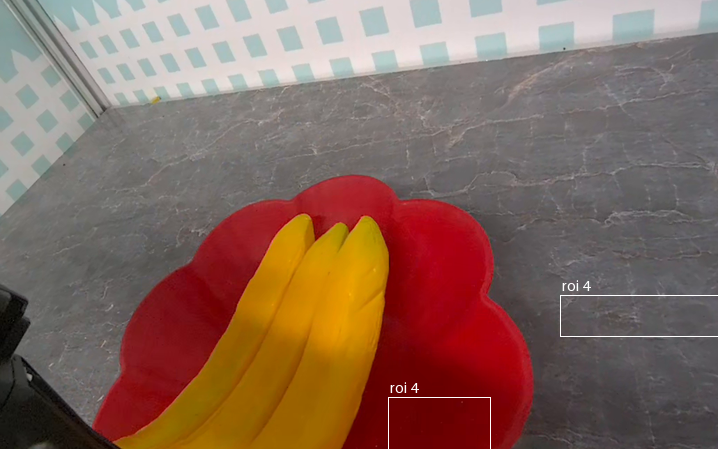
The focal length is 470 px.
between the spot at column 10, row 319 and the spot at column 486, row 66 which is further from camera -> the spot at column 486, row 66
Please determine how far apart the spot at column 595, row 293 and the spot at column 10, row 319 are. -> 29.0 centimeters
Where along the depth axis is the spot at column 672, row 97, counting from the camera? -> 36.9 centimeters
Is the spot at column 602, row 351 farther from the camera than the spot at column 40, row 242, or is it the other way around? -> the spot at column 40, row 242
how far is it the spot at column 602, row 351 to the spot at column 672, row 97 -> 20.2 centimeters
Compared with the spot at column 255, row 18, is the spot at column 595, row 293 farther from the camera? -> no
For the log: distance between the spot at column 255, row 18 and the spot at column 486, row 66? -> 30.4 centimeters
